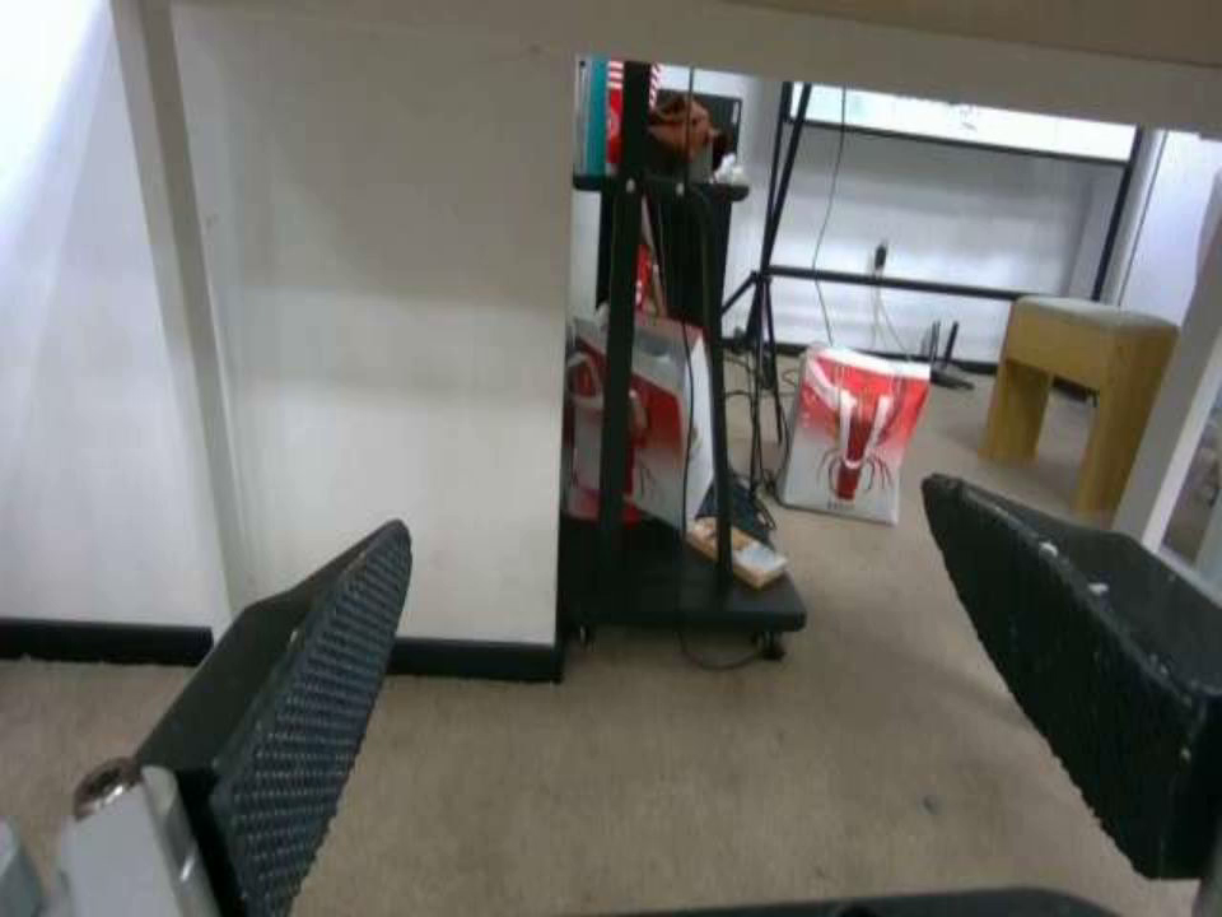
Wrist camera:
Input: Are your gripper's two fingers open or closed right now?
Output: The two gripper fingers are open, with a wide gap between them.
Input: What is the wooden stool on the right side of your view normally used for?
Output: Sitting on
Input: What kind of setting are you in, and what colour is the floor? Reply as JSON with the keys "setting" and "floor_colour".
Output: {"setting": "indoor room", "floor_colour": "beige"}
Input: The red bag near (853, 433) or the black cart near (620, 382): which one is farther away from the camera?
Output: the red bag
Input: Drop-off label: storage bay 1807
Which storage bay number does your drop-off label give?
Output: Storage bay 1807
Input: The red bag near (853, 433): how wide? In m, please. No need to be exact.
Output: 0.3 m
